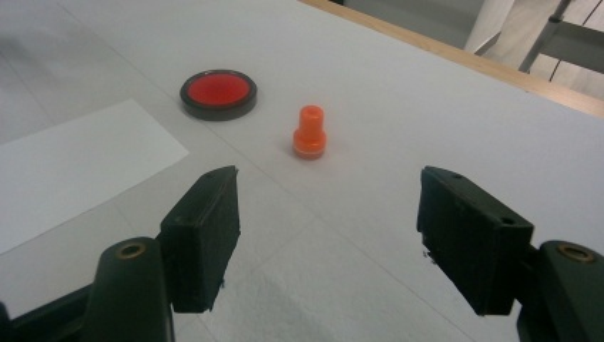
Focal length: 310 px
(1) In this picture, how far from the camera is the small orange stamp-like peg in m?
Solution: It's about 0.230 m away.
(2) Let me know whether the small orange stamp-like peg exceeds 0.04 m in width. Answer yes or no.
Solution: No
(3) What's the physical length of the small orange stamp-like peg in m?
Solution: I'd say 0.040 m.
